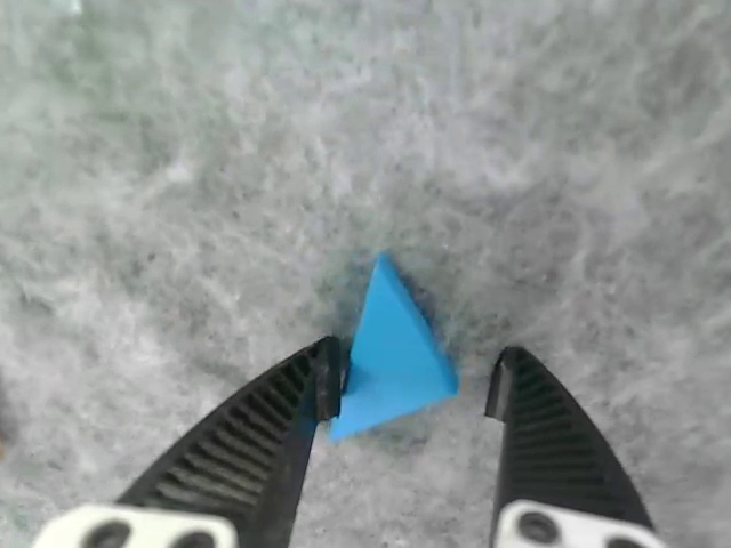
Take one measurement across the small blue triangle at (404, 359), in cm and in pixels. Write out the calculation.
True span ≈ 2.5 cm
Endpoints: (352, 345), (456, 373)
Span in the image = √((456 − 352)² + (373 − 345)²) = 108 px
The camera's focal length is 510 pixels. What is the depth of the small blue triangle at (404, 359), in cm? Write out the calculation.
Distance from the camera = focal length × true span / span in the image = 510 × 2.5 / 108 = 11.8 cm
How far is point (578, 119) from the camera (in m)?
0.096
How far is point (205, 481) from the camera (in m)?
0.083
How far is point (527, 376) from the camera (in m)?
0.110
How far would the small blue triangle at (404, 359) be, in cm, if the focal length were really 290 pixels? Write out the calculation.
Distance from the camera = focal length × true span / span in the image = 290 × 2.5 / 108 = 6.7 cm
